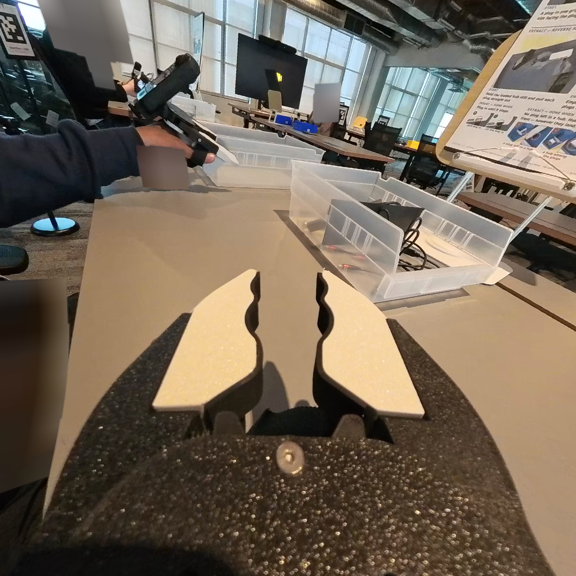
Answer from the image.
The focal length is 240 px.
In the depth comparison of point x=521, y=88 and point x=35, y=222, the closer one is point x=521, y=88.
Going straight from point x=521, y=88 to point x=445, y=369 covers 546 mm.
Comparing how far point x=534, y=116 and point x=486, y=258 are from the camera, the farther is point x=534, y=116.
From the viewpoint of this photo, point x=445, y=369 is 241 mm away.
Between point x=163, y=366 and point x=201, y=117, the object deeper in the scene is point x=201, y=117.
